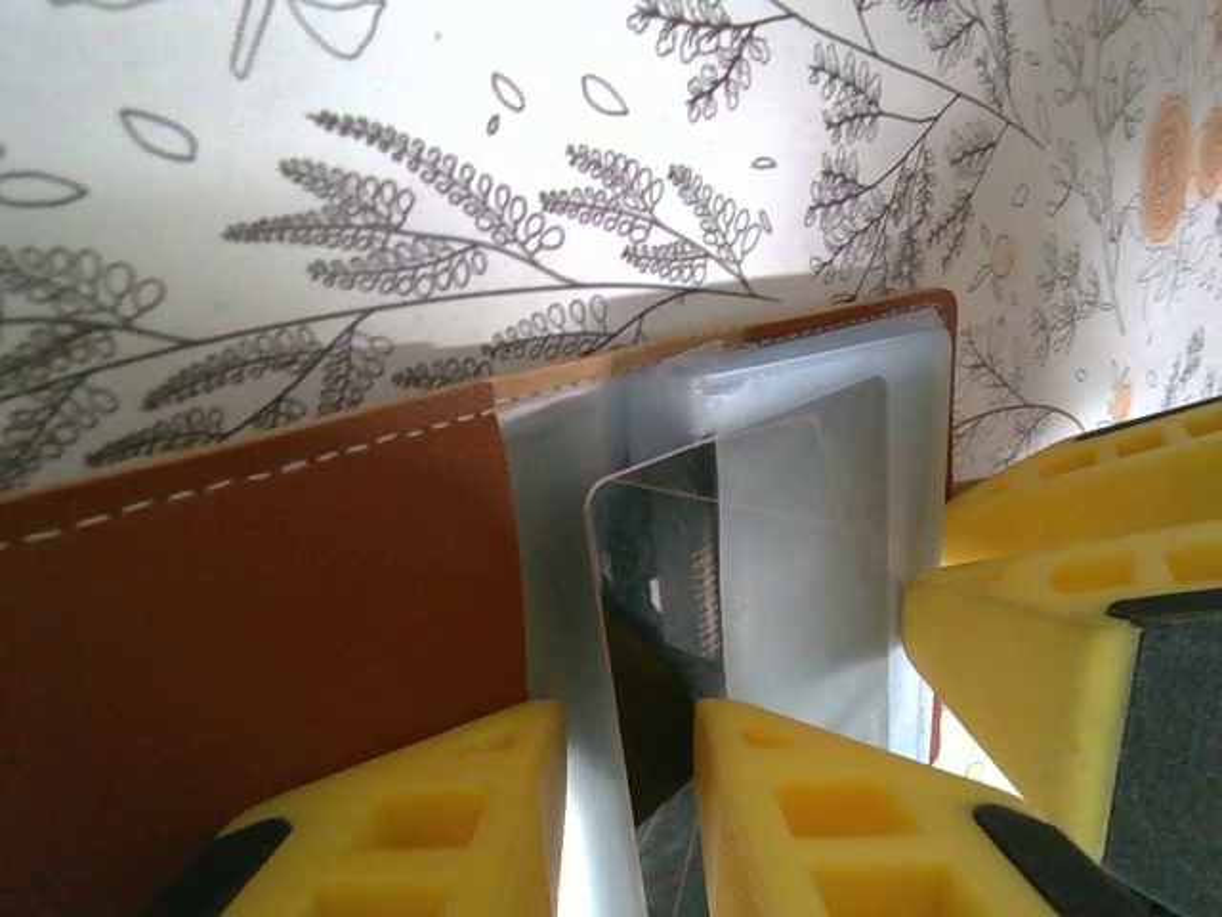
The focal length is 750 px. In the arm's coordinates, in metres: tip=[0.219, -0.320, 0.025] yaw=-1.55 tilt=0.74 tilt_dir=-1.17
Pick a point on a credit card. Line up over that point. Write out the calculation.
Credit card: at (661, 593)
Where the gripper would land: (631, 732)
Offset right in the picture: about 0.002 m
Offset up in the picture: about 0.019 m
Picture right, in the arm's axes = (cos(yaw), sin(yaw)) = (cos(-1.55), sin(-1.55)) = (0.021, -1.000)
Picture up, in the arm's axes = (-sin(yaw), cos(yaw)) = (1.000, 0.021)
Move = offset right * picture right + offset up * picture up = 0.002 * (0.021, -1.000) + 0.019 * (1.000, 0.021) = (0.019, -0.002) m
New position = tip + move = (0.219, -0.320) + (0.019, -0.002) = (0.238, -0.322) m
Length of the move = sqrt(0.019^2 + (-0.002)^2) = 0.019 m
Lined up to begin with (within 0.02 m)? 0.019 < 0.02, so yes
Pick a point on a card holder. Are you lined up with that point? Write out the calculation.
Card holder: at (249, 593)
Where the gripper would land: (631, 732)
Offset right in the picture: about -0.041 m
Offset up in the picture: about 0.029 m
Picture right, in the arm's axes = (cos(yaw), sin(yaw)) = (cos(-1.55), sin(-1.55)) = (0.021, -1.000)
Picture up, in the arm's axes = (-sin(yaw), cos(yaw)) = (1.000, 0.021)
Move = offset right * picture right + offset up * picture up = -0.041 * (0.021, -1.000) + 0.029 * (1.000, 0.021) = (0.028, 0.042) m
New position = tip + move = (0.219, -0.320) + (0.028, 0.042) = (0.247, -0.278) m
Length of the move = sqrt(0.028^2 + 0.042^2) = 0.050 m
Lined up (within 0.02 m)? 0.050 >= 0.02, so no
